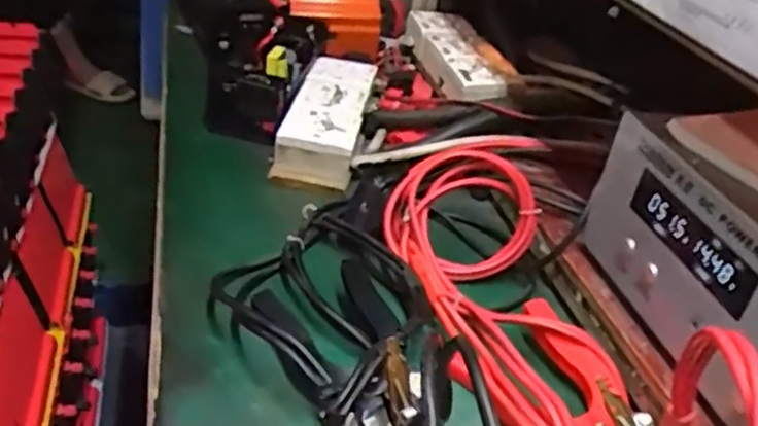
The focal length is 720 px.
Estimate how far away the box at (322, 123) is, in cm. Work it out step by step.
Edge pixels: (338, 58), (307, 183)
Actual size ~ 16.1 cm
Size in pixels = sqrt((338 - 307)**2 + (183 - 58)**2) = 129 px
Distance = focal length * actual size / size in pixels = 720 * 16.1 / 129 = 89.9 cm
